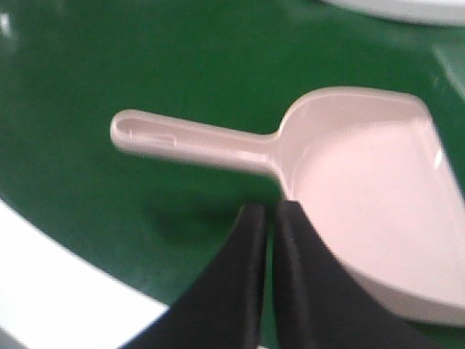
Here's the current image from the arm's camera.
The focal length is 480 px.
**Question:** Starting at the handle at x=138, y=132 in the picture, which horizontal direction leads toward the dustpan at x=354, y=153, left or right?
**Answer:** right

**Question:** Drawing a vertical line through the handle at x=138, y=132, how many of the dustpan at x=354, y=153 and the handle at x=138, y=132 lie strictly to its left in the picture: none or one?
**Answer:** none

